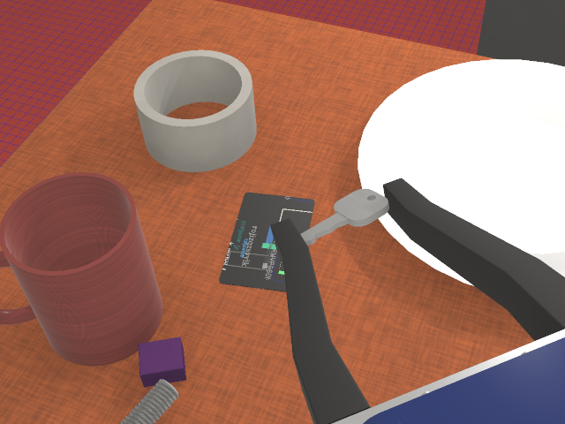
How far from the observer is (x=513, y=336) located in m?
0.495

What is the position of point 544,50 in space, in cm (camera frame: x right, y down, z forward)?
(57.7, -35.5, 171.0)

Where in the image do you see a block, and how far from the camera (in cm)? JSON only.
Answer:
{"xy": [161, 361], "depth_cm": 47.7}

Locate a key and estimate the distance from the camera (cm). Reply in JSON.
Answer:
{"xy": [350, 213], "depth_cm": 33.9}

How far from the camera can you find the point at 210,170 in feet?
1.989

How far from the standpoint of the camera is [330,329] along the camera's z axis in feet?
1.657

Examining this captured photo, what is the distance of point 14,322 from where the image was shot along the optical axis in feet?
1.614

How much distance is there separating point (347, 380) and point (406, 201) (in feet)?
0.337

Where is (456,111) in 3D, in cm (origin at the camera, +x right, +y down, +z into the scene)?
(14.1, -8.1, 62.7)

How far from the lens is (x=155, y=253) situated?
21.83 inches

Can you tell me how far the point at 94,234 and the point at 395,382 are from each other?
0.715 ft

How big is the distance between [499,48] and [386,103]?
1237 millimetres

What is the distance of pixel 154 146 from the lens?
1.975 ft

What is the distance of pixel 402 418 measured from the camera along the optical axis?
0.226m

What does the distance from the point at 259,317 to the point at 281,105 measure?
0.213m

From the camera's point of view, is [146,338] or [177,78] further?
[177,78]

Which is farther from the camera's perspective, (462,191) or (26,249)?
(462,191)

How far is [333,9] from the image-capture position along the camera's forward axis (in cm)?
236.2

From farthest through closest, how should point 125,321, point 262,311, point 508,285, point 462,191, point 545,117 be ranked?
1. point 545,117
2. point 462,191
3. point 262,311
4. point 125,321
5. point 508,285
